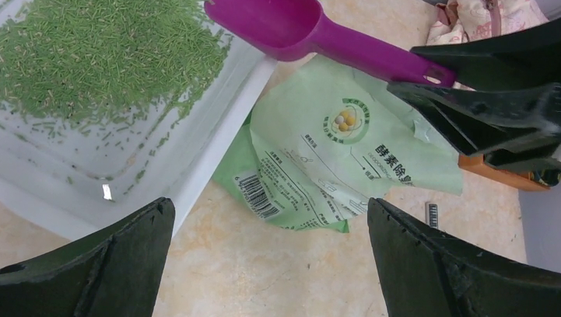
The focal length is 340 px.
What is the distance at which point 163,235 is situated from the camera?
0.434 ft

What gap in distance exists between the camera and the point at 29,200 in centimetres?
21.4

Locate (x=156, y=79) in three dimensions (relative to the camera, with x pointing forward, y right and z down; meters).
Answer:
(0.411, -0.153, -0.098)

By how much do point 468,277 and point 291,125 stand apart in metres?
0.27

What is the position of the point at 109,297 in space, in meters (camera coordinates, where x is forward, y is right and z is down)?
(0.088, -0.046, 0.038)

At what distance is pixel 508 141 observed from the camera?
0.19 m

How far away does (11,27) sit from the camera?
1.125ft

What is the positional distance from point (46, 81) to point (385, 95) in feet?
1.16

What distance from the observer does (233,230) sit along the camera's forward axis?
17.09 inches

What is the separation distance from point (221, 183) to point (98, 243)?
31.6cm

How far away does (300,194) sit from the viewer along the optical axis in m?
0.40

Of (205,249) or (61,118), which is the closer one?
(61,118)

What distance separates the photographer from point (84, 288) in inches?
3.00

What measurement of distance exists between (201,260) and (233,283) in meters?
0.05

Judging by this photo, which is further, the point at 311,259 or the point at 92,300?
the point at 311,259

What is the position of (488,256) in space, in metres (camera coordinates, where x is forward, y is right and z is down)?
(0.085, 0.052, 0.025)

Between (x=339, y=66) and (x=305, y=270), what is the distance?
29.6cm

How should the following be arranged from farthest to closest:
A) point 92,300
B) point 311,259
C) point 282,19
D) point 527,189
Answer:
point 527,189 → point 311,259 → point 282,19 → point 92,300

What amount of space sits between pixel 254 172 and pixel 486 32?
1.807ft

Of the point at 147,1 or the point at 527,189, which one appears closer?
the point at 147,1

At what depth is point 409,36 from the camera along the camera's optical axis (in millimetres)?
687

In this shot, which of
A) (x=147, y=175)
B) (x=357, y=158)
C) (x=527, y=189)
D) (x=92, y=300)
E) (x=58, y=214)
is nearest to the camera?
(x=92, y=300)

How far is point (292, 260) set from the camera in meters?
0.47
